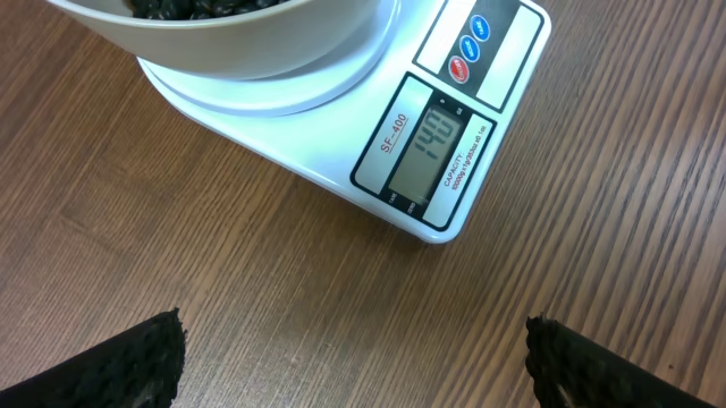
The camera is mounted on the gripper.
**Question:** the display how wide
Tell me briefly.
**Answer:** Approximately 2.0cm.

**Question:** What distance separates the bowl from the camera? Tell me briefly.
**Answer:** It's roughly 11.8cm from the lens.

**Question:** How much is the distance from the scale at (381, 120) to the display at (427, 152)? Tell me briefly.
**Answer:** About 2.8cm apart.

